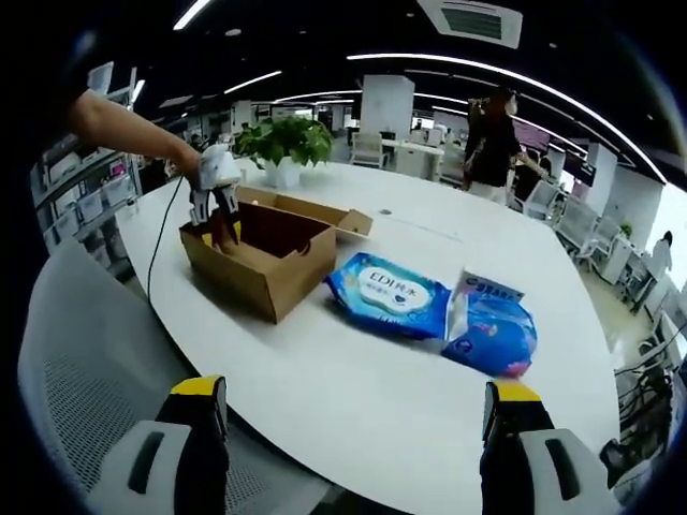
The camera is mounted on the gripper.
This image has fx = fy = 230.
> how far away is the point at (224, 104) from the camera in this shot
4105 millimeters
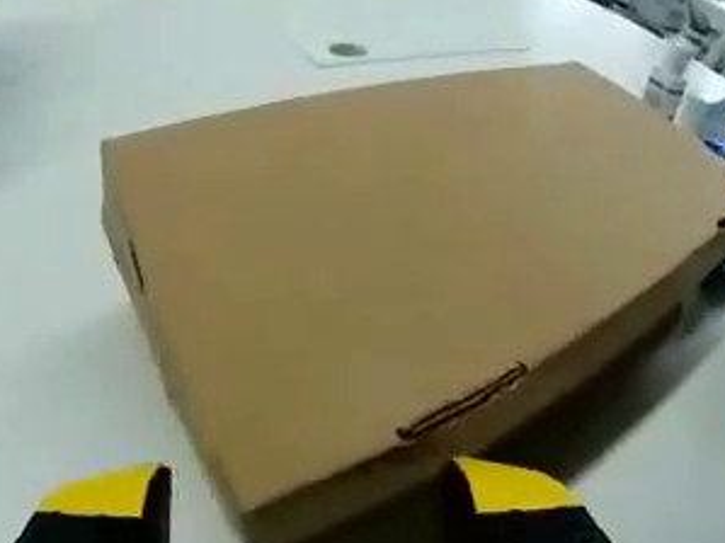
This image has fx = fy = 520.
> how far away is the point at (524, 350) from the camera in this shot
136 millimeters
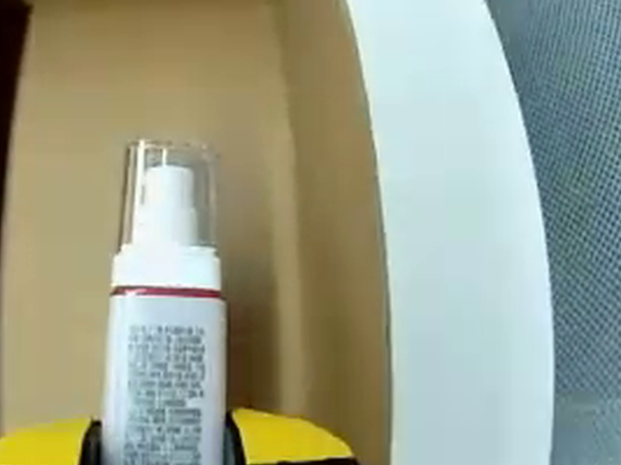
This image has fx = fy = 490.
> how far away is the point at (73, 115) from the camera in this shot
192 millimeters
